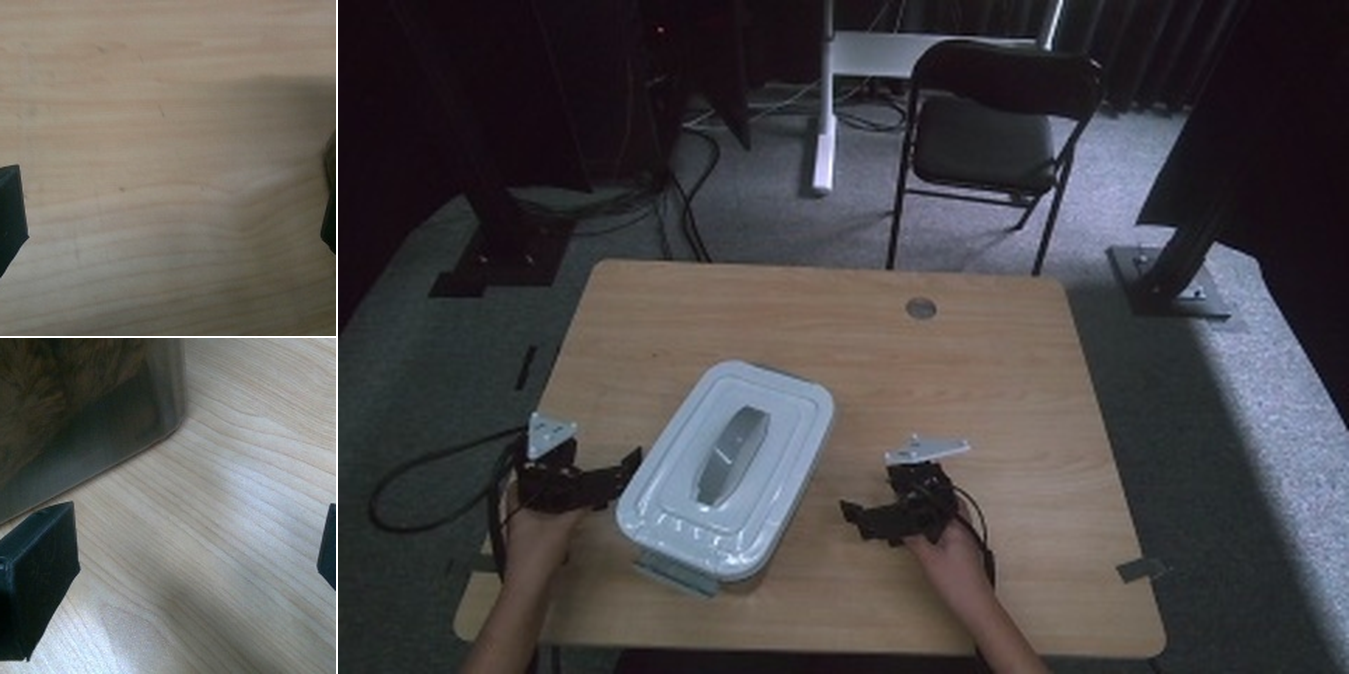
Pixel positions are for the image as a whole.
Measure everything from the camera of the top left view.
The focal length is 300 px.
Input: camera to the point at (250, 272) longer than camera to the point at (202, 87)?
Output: No
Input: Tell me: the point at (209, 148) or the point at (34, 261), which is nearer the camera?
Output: point at (34, 261)
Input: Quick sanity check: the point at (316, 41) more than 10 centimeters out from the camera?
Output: Yes
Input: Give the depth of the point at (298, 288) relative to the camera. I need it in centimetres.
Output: 16.0
